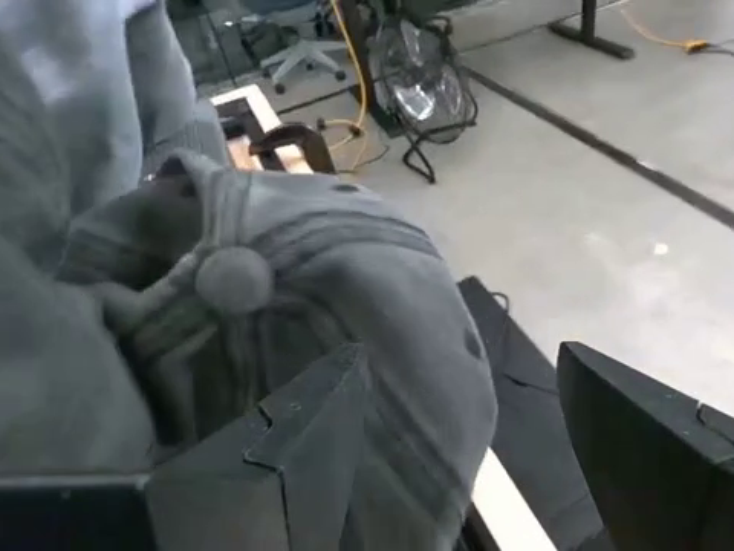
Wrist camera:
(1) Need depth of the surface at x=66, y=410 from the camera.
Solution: 0.109 m
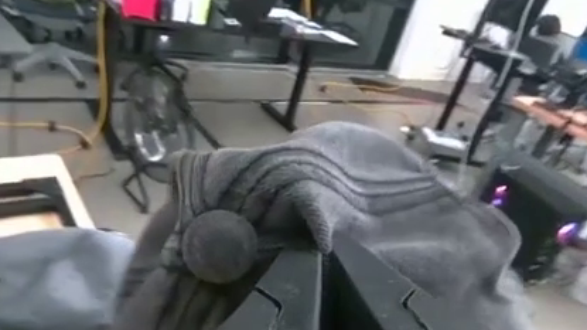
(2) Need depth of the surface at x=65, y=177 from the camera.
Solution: 0.839 m
